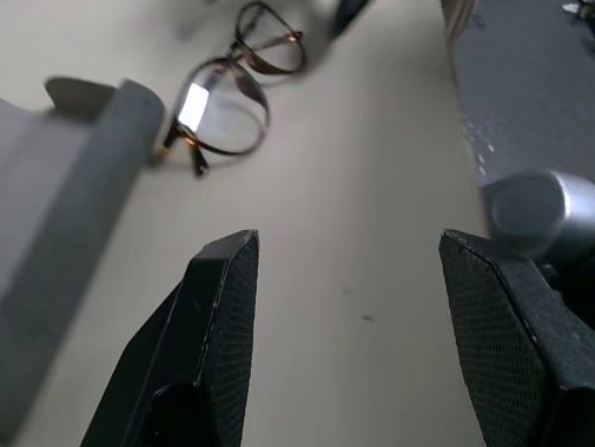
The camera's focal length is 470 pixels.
Based on this photo, what's the distance between point [27, 322] and point [136, 237] in mm?
=> Approximately 56 mm
For this image, determine the depth of point [119, 158]. (Unit: mm)
=> Approximately 198 mm
In this picture, how far from the camera is point [27, 322] in mm?
=> Approximately 161 mm
What's the distance from my viewpoint to point [339, 59] in mm?
=> Approximately 275 mm
What depth does the camera see point [458, 202] at in mm?
=> Approximately 222 mm
How far away does point [554, 334] sit from the point where this was shot in mm?
=> Approximately 64 mm
